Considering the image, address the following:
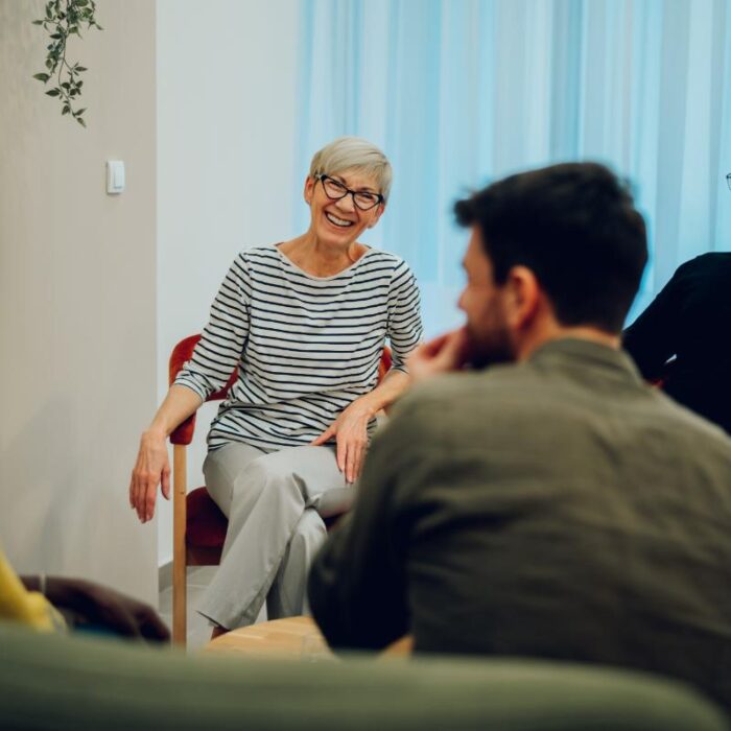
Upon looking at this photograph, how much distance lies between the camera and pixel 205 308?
3.77m

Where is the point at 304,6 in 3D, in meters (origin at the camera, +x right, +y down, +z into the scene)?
(-0.22, -1.27, 4.13)

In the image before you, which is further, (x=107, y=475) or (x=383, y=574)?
(x=107, y=475)

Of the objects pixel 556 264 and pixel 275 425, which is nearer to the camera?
pixel 556 264

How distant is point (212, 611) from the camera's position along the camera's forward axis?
2.36 metres

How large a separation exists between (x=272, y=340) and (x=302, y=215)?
164 centimetres

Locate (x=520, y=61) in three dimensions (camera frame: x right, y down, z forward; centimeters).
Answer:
(51, -101, 386)

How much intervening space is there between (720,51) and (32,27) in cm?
212

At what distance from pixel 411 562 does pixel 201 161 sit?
279cm

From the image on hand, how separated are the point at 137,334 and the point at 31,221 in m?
0.52

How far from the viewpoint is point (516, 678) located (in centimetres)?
62

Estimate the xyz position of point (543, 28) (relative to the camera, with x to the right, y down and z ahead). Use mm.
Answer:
(584, -1105, 3830)

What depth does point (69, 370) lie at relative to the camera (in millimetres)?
2836

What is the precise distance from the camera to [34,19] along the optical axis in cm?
257

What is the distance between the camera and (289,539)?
246 cm

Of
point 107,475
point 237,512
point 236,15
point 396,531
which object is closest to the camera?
point 396,531

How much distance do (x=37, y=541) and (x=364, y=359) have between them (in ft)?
2.97

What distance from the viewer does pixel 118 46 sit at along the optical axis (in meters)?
2.88

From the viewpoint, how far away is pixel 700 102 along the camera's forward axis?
3.66 meters

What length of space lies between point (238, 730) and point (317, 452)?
80.0 inches

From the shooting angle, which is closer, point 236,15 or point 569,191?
point 569,191

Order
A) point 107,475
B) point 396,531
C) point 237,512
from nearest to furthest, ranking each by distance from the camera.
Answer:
point 396,531
point 237,512
point 107,475

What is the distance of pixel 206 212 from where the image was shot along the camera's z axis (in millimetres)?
3721
